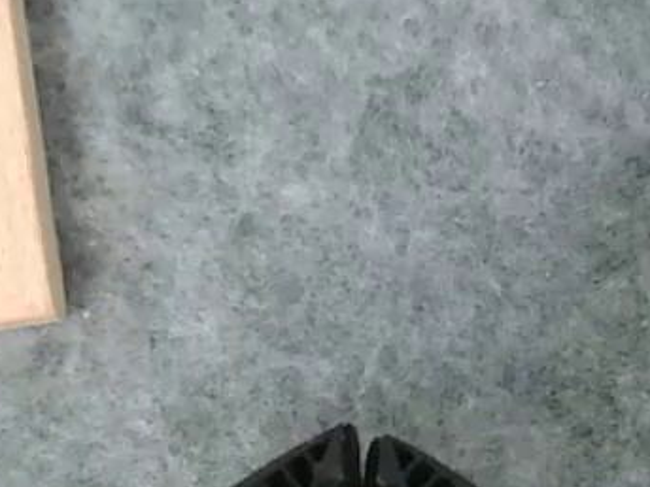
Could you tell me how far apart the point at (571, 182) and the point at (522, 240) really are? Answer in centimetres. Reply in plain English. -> The Euclidean distance from the point at (571, 182) to the point at (522, 240) measures 1.3 cm.
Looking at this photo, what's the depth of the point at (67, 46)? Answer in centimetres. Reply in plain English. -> From the lens, the point at (67, 46) is about 14.1 cm away.
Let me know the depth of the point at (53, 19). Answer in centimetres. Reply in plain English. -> The point at (53, 19) has a depth from the camera of 14.1 cm.
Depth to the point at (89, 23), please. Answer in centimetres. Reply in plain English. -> The point at (89, 23) has a depth from the camera of 14.2 cm.
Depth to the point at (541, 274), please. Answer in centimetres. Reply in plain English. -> The point at (541, 274) appears at a camera distance of 14.2 cm.
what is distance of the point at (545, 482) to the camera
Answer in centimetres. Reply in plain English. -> The point at (545, 482) appears at a camera distance of 13.7 cm.
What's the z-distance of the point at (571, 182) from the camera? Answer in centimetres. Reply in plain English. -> The depth of the point at (571, 182) is 14.4 cm.
